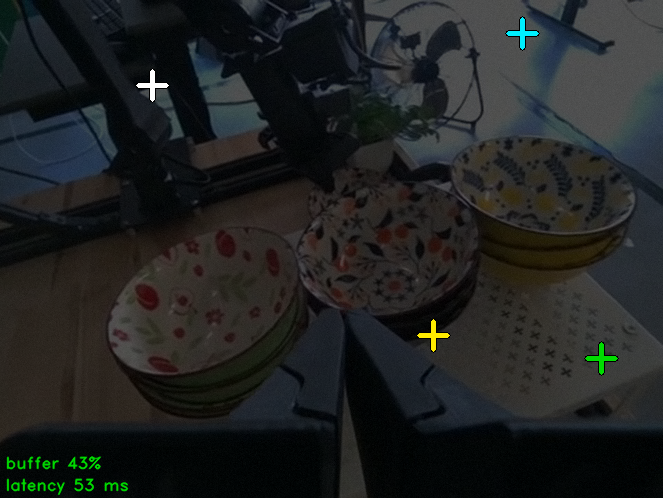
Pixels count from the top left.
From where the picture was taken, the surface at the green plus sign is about 31 centimetres away.
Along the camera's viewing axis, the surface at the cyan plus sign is 324 centimetres out.
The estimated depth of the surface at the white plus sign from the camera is 104 centimetres.
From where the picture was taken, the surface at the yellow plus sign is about 28 centimetres away.
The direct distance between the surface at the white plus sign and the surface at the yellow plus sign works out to 101 centimetres.
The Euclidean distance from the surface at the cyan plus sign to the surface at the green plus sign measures 353 centimetres.
